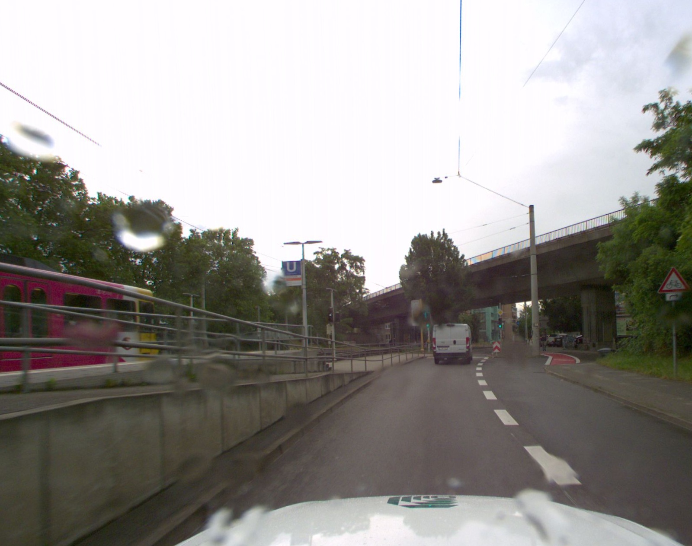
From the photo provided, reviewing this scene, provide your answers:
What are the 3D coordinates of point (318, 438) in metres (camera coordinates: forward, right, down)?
(6.24, -0.41, 2.48)

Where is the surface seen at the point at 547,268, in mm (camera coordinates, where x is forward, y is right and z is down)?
(40386, 20533, -680)

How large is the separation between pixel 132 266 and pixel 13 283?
98.5 ft

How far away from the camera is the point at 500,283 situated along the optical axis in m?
47.7

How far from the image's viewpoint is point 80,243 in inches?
1326

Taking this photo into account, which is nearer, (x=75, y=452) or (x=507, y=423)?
(x=75, y=452)

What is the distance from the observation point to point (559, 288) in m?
42.4

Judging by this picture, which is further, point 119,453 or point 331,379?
point 331,379

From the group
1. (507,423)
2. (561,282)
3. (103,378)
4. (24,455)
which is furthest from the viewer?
(561,282)

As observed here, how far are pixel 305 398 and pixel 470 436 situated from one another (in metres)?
3.73

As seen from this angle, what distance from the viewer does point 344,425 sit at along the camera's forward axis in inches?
281

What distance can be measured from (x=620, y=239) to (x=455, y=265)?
69.5ft

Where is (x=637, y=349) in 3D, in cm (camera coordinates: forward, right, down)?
(1695, 1325, 328)

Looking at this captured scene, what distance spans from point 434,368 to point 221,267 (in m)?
35.1

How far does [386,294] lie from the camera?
237 ft

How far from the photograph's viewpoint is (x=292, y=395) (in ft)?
25.5

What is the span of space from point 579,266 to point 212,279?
123ft

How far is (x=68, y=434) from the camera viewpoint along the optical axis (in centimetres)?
304

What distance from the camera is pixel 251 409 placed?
5.97m

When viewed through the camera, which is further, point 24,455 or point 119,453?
point 119,453

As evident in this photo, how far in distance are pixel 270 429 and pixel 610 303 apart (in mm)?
42735

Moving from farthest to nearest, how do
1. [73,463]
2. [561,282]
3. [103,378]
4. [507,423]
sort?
[561,282]
[507,423]
[103,378]
[73,463]

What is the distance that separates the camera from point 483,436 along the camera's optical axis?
19.5ft
